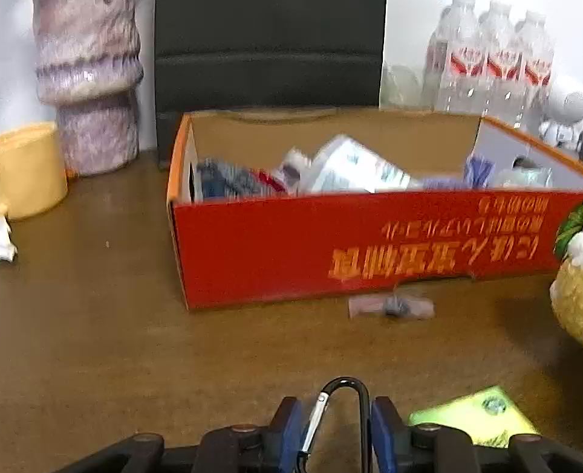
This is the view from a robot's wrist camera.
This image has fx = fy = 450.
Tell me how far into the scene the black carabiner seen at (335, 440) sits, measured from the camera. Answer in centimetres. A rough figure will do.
about 18 centimetres
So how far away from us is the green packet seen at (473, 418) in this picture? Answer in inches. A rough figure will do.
about 6 inches
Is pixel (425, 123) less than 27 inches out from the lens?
yes
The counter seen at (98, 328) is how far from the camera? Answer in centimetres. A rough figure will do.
about 26 centimetres
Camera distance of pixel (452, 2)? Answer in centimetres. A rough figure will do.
about 55 centimetres
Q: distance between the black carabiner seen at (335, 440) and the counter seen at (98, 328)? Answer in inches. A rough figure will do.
about 6 inches
